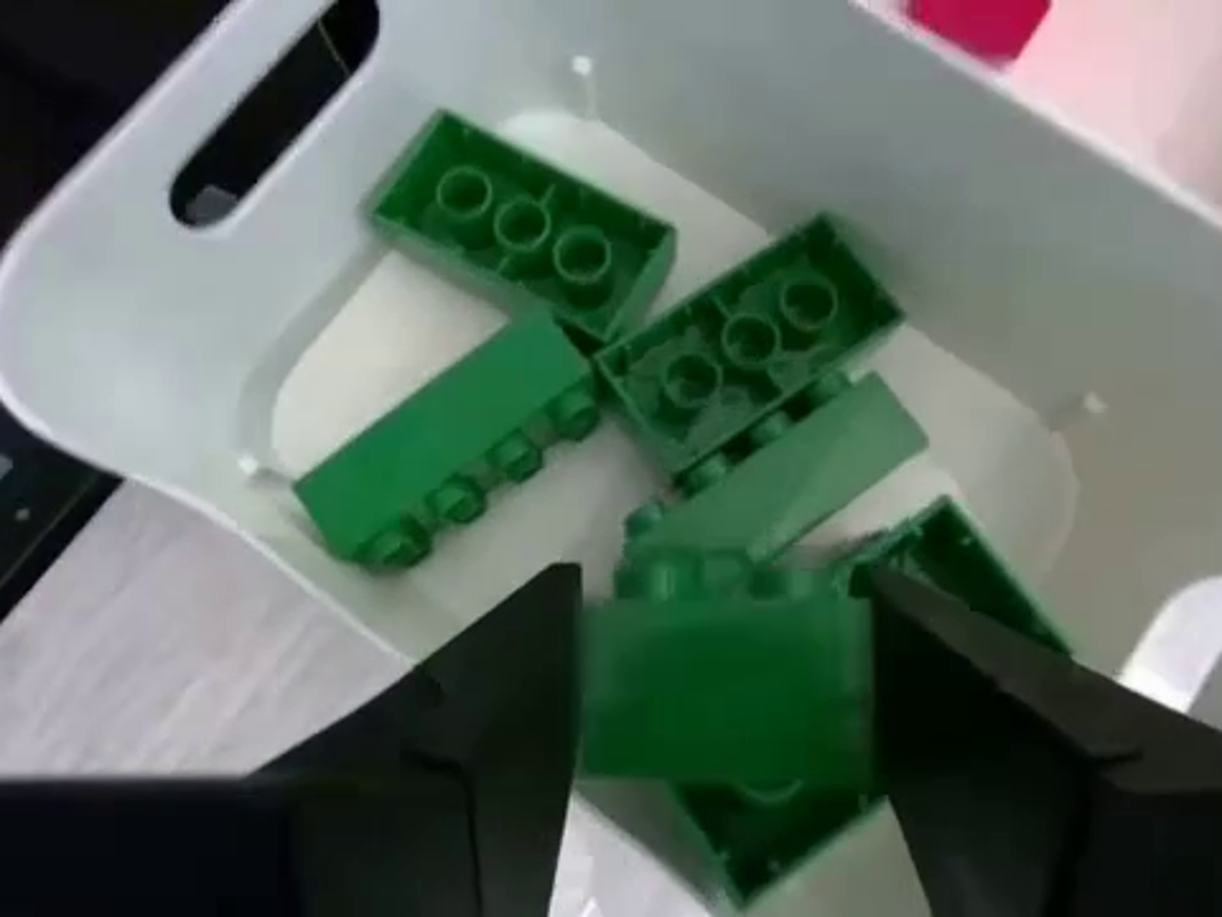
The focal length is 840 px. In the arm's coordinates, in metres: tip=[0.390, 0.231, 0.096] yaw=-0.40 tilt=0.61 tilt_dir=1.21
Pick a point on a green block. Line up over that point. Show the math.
Green block: pixel (726, 686)
Where the gripper would land: (719, 603)
Offset right in the picture ≈ -0.001 m
Offset up in the picture ≈ -0.011 m
Picture right, in the arm's axes = (cos(yaw), sin(yaw)) = (cos(-0.40), sin(-0.40)) = (0.921, -0.389)
Picture up, in the arm's axes = (-sin(yaw), cos(yaw)) = (0.389, 0.921)
Move = offset right × picture right + offset up × picture up = -0.001 × (0.921, -0.389) + (-0.011) × (0.389, 0.921) = (-0.005, -0.010) m
Target = tip + move = (0.390, 0.231) + (-0.005, -0.010) = (0.385, 0.221) m
Distance to move = √((-0.005)² + (-0.010)²) = 0.011 m
Lined up before the move (within 0.02 m)? 0.011 < 0.02, so yes
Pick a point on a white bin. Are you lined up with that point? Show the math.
White bin: pixel (110, 268)
Where the gripper would land: (719, 603)
Offset right in the picture ≈ -0.103 m
Offset up in the picture ≈ 0.059 m
Picture right, in the arm's axes = (cos(yaw), sin(yaw)) = (cos(-0.40), sin(-0.40)) = (0.921, -0.389)
Picture up, in the arm's axes = (-sin(yaw), cos(yaw)) = (0.389, 0.921)
Move = offset right × picture right + offset up × picture up = -0.103 × (0.921, -0.389) + 0.059 × (0.389, 0.921) = (-0.072, 0.094) m
Target = tip + move = (0.390, 0.231) + (-0.072, 0.094) = (0.318, 0.325) m
Distance to move = √((-0.072)² + 0.094²) = 0.118 m
Lined up (within 0.02 m)? 0.118 ≥ 0.02, so no
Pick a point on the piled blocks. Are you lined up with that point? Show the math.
Piled blocks: pixel (591, 345)
Where the gripper would land: (719, 603)
Offset right in the picture ≈ -0.023 m
Offset up in the picture ≈ 0.061 m
Picture right, in the arm's axes = (cos(yaw), sin(yaw)) = (cos(-0.40), sin(-0.40)) = (0.921, -0.389)
Picture up, in the arm's axes = (-sin(yaw), cos(yaw)) = (0.389, 0.921)
Move = offset right × picture right + offset up × picture up = -0.023 × (0.921, -0.389) + 0.061 × (0.389, 0.921) = (0.003, 0.065) m
Target = tip + move = (0.390, 0.231) + (0.003, 0.065) = (0.393, 0.296) m
Distance to move = √(0.003² + 0.065²) = 0.065 m
Lined up (within 0.02 m)? 0.065 ≥ 0.02, so no
